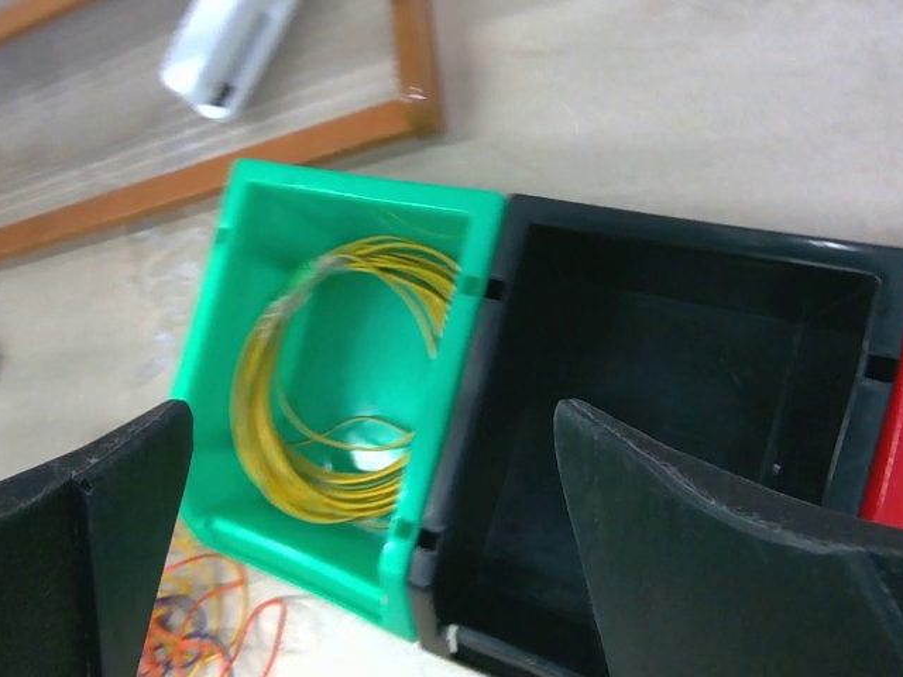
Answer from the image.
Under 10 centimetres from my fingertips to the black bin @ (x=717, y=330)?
No.
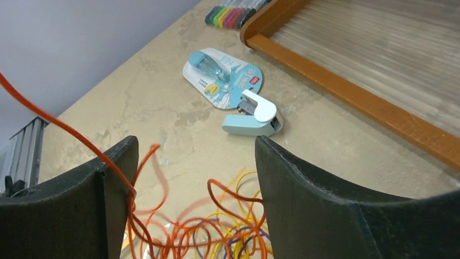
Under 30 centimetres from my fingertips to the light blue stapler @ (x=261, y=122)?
Yes.
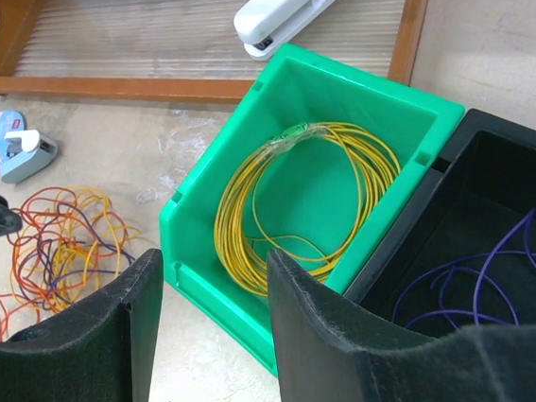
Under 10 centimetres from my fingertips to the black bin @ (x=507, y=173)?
No.
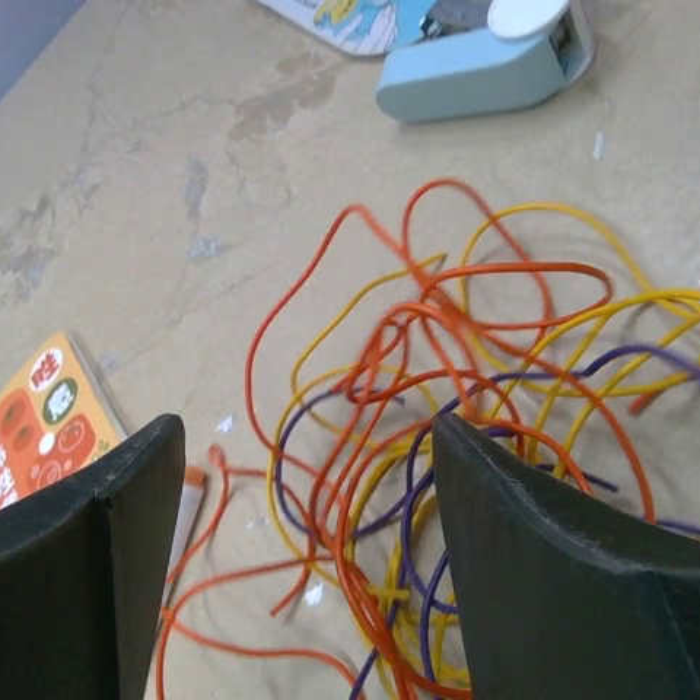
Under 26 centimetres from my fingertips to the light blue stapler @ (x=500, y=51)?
Yes.
